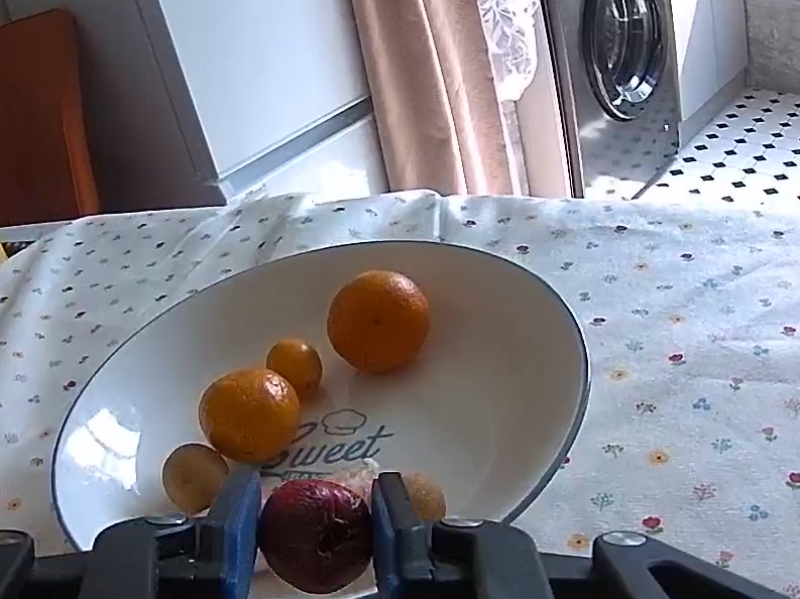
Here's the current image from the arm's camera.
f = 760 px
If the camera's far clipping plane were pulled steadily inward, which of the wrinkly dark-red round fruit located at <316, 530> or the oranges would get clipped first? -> the oranges
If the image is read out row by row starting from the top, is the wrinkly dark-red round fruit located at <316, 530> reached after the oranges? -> yes
